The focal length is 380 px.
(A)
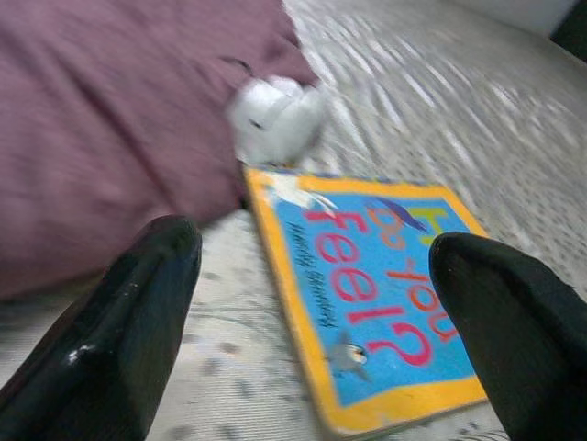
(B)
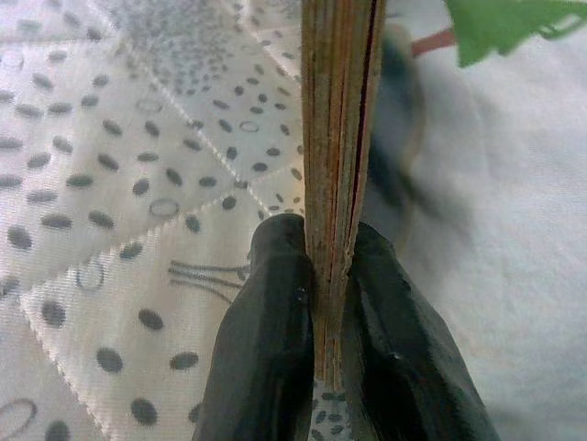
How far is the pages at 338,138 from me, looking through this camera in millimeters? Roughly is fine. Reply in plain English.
Its depth is about 63 millimetres.
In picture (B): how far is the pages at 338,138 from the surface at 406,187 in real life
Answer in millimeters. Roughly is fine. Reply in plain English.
About 80 millimetres.
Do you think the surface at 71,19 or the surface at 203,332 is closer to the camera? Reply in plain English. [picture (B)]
The surface at 203,332, by the look of it.
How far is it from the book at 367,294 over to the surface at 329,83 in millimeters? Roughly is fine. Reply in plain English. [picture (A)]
296 millimetres or so.
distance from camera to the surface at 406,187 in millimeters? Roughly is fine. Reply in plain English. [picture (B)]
It's 135 millimetres away.
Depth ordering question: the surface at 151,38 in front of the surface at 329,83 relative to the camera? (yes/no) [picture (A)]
Yes
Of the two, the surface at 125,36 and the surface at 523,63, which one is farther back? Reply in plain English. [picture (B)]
The surface at 125,36, I'd say.
